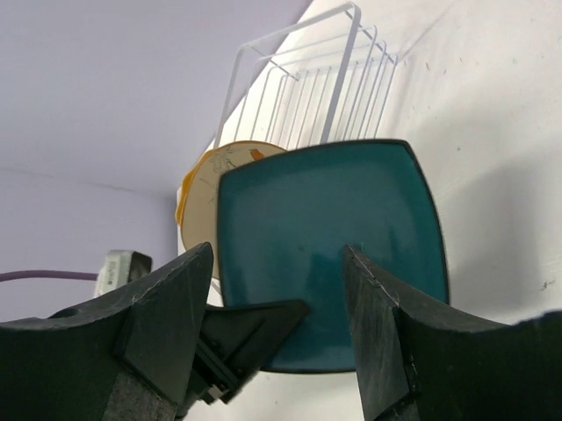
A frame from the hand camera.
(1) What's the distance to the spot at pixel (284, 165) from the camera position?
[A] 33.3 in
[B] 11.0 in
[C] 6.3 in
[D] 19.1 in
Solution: [B] 11.0 in
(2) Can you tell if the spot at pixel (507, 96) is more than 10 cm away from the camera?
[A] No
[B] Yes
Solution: [B] Yes
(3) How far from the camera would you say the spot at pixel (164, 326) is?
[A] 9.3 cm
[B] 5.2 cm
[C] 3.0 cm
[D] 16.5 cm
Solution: [A] 9.3 cm
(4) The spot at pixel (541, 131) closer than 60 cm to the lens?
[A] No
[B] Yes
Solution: [B] Yes
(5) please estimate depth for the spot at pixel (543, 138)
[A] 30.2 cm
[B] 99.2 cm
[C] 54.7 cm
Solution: [A] 30.2 cm
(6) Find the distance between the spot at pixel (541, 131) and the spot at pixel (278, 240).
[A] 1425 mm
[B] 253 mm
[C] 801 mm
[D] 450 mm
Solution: [B] 253 mm
